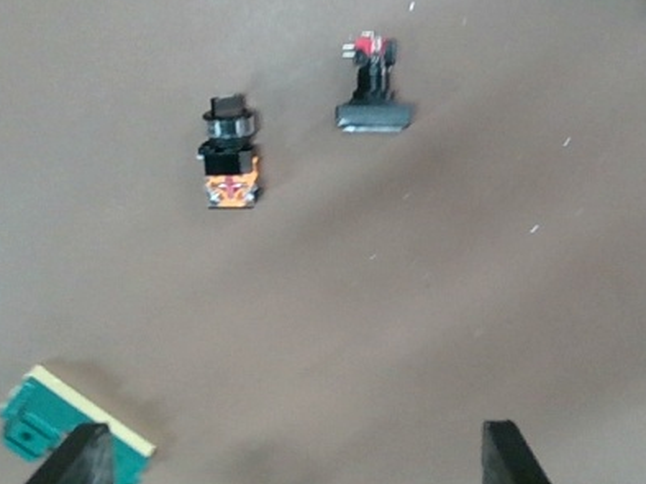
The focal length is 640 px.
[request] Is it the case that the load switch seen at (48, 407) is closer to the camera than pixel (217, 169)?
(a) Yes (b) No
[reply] b
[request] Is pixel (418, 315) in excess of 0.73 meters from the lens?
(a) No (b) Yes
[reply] a
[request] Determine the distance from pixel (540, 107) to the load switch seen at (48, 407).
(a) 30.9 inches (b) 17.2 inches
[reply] b
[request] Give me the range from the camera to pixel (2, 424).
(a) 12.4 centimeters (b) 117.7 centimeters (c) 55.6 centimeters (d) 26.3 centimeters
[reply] c
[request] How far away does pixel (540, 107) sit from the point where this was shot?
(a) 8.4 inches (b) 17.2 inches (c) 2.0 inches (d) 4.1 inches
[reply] b
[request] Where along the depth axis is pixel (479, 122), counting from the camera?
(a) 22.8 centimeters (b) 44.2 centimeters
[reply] b
